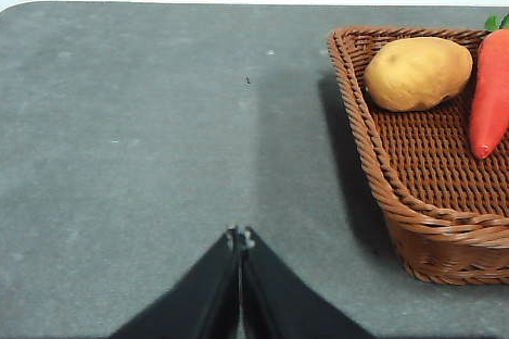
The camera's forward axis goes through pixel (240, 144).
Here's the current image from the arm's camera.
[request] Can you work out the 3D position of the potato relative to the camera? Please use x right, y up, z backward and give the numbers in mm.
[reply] (141, 57, -395)
